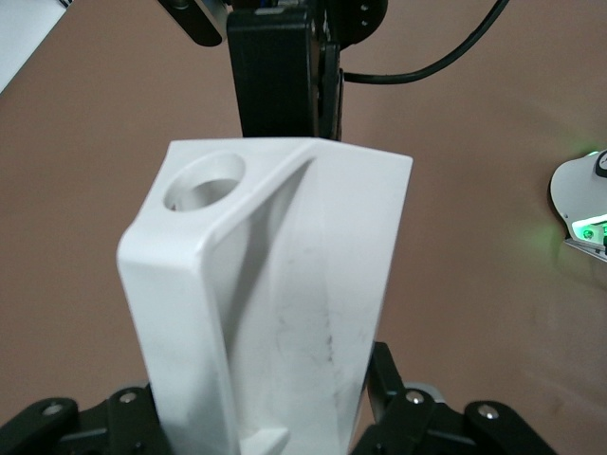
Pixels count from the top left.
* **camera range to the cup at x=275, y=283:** 130 millimetres.
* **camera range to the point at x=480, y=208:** 641 millimetres.
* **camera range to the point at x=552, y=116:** 699 millimetres.
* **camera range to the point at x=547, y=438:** 569 millimetres.
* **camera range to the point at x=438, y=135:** 662 millimetres.
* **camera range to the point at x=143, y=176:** 589 millimetres.
